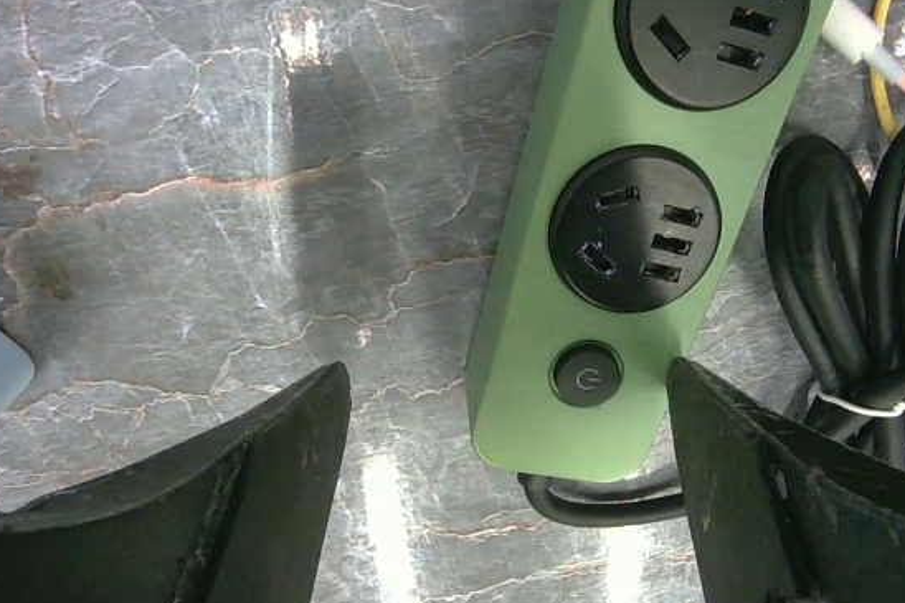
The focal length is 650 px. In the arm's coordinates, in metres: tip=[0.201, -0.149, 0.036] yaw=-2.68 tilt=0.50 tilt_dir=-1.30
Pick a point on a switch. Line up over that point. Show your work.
Switch: at (585, 375)
Spot straight below the gripper: (507, 380)
Gap right in the picture: about 0.017 m
Gap up in the picture: about 0.001 m
Picture right, in the arm's axes = (cos(yaw), sin(yaw)) = (cos(-2.68), sin(-2.68)) = (-0.895, -0.445)
Picture up, in the arm's axes = (-sin(yaw), cos(yaw)) = (0.445, -0.895)
Move = gap right * picture right + gap up * picture up = 0.017 * (-0.895, -0.445) + 0.001 * (0.445, -0.895) = (-0.015, -0.008) m
Goal = tip + move = (0.201, -0.149) + (-0.015, -0.008) = (0.186, -0.157) m
Distance to move = sqrt((-0.015)^2 + (-0.008)^2) = 0.017 m
Lined up already (within 0.02 m)? 0.017 < 0.02, so yes
